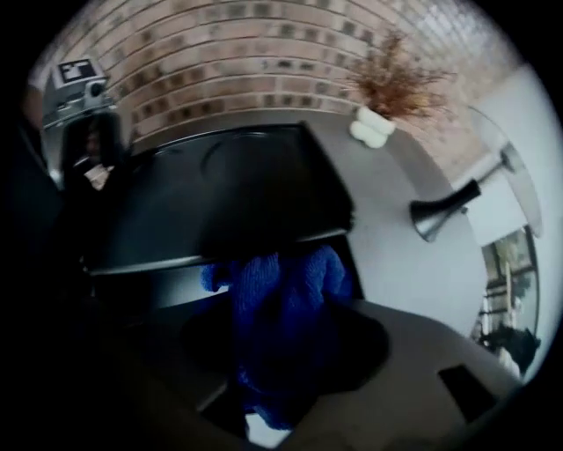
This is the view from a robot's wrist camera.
From the camera's viewpoint, the closer of the spot at pixel 179,184 and the spot at pixel 387,239 is the spot at pixel 179,184.
The spot at pixel 299,126 sits 5.6 inches from the camera.
In this image, the depth of the spot at pixel 243,135 is roughly 5.4 inches.
Measured from the camera, the spot at pixel 396,173 is 9.9 inches away.
Measured from the camera, the spot at pixel 199,196 is 4.3 inches away.
